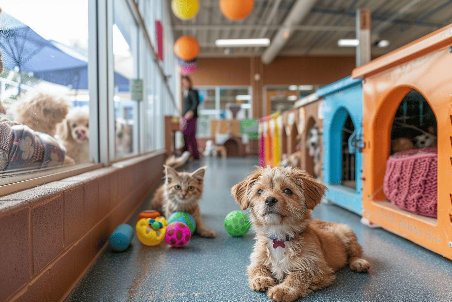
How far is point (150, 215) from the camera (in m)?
2.12
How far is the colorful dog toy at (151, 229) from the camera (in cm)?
189.7
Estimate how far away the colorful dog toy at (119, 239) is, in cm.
179.1
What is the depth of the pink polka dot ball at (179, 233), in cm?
187.6
